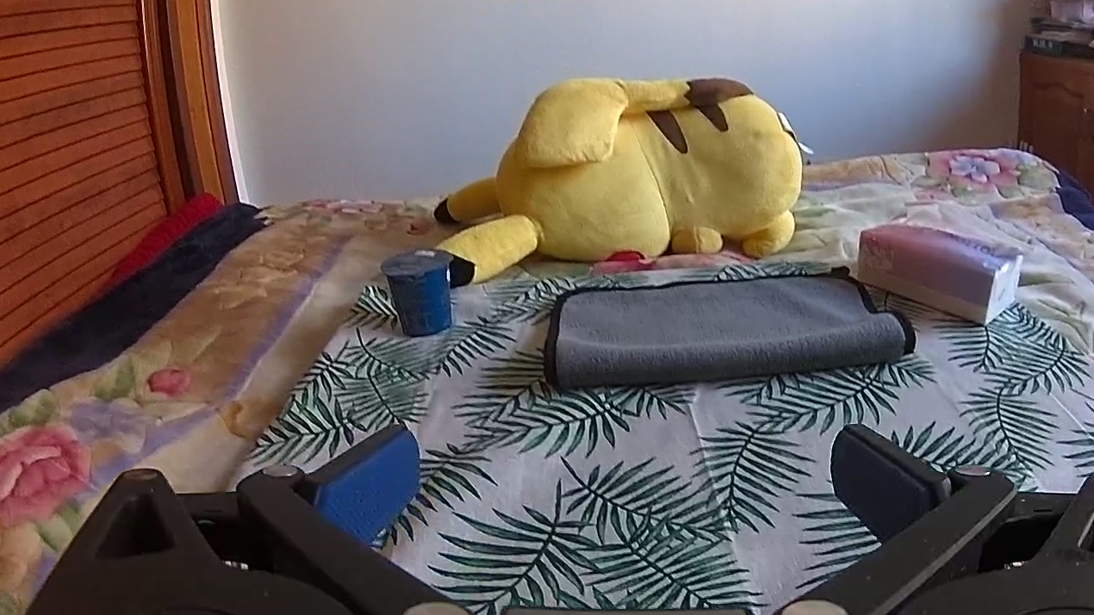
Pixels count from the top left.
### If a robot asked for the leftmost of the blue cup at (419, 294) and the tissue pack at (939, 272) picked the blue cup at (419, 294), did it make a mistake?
no

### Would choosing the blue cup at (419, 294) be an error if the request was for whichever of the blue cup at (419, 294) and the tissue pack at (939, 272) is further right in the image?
yes

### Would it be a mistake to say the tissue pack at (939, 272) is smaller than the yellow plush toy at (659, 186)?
no

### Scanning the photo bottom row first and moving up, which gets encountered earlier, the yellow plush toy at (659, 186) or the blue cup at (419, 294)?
the blue cup

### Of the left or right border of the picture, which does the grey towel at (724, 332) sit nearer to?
right

